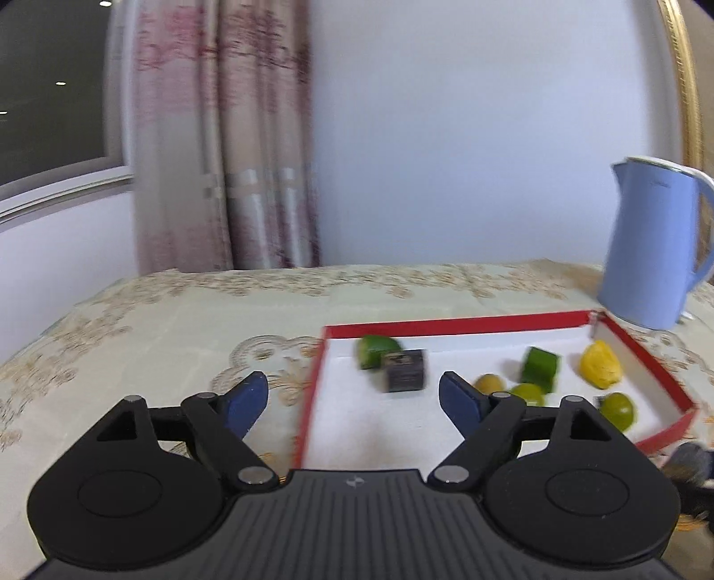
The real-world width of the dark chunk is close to 3.2 cm.
